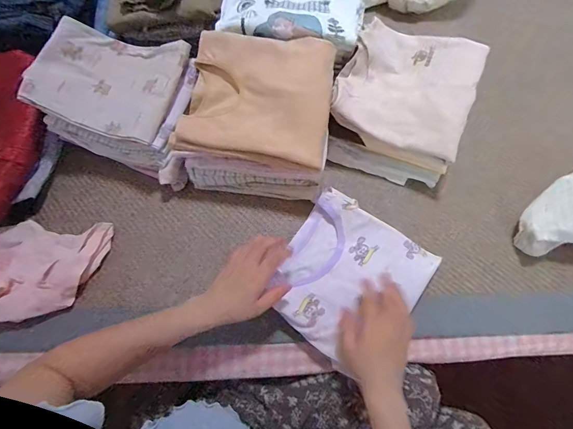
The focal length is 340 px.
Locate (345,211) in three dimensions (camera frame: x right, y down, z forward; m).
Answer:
(0.096, -0.005, 0.545)

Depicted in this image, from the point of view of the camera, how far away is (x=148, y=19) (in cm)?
65.4

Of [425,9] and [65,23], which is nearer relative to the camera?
[65,23]

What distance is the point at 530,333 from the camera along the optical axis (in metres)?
0.50

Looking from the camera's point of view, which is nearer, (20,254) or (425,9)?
(20,254)

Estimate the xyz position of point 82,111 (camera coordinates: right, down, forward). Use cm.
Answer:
(-33.4, -16.9, 55.8)

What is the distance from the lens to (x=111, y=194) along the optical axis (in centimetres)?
61.7

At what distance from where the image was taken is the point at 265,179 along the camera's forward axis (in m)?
0.57

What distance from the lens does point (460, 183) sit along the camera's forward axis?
592 millimetres

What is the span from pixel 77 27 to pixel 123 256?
391 mm

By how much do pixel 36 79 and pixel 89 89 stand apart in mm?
83

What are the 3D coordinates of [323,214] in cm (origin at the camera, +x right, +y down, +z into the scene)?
(6.1, 0.0, 55.5)

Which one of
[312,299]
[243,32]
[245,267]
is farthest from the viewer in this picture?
[243,32]

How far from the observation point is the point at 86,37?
57.7 cm

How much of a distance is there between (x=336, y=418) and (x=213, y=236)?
0.33m

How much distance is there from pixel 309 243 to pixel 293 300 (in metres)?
0.10

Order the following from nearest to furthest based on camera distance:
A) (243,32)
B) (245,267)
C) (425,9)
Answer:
(245,267)
(243,32)
(425,9)

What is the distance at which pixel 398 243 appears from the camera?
0.52 metres

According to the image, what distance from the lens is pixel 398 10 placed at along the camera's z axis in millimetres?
758

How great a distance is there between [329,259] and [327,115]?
0.23 m

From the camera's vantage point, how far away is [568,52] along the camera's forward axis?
80.1 cm

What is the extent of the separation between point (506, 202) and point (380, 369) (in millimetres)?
396

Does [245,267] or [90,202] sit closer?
[245,267]
